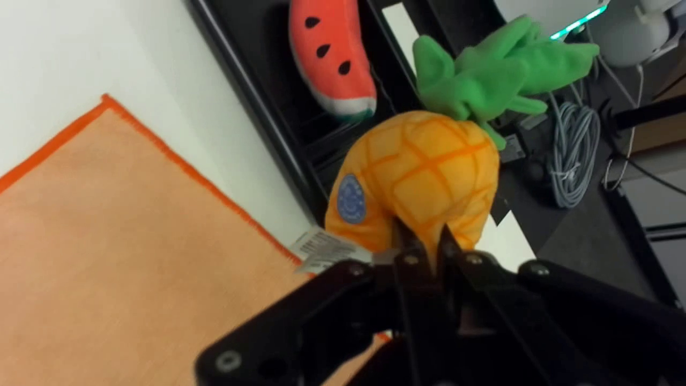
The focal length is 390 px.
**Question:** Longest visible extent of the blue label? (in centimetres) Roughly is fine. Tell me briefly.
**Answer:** Maybe 2 cm.

